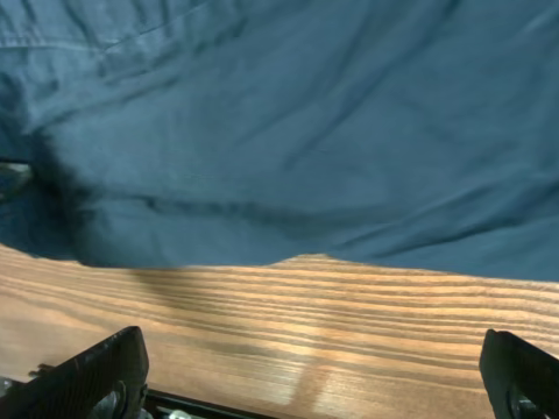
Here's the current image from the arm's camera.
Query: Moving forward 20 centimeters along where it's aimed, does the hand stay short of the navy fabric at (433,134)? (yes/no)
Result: no
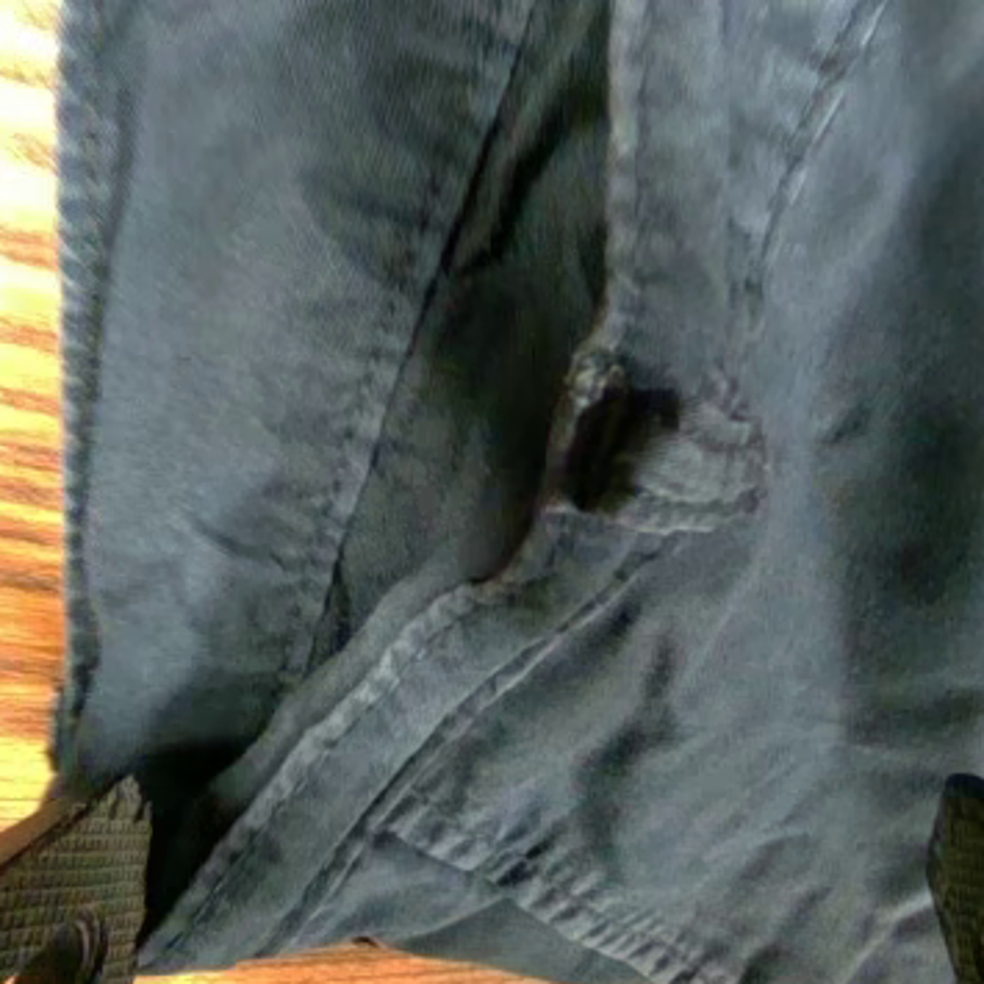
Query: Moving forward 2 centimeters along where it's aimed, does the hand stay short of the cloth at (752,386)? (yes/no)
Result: yes
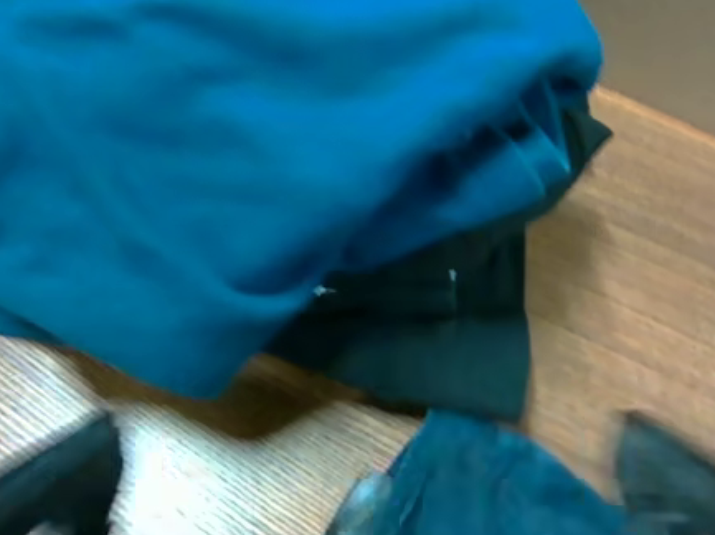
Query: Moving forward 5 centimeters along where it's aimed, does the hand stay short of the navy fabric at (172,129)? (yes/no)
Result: yes
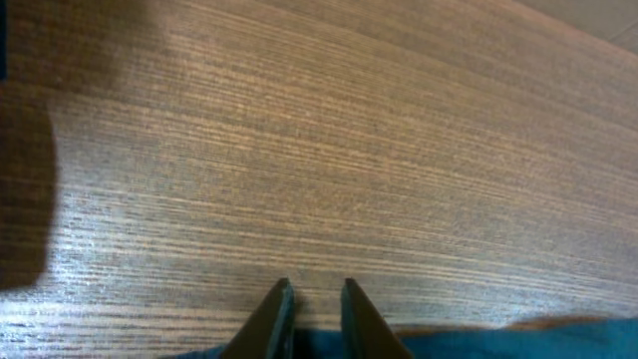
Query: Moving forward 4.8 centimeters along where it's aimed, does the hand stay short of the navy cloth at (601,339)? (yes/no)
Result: no
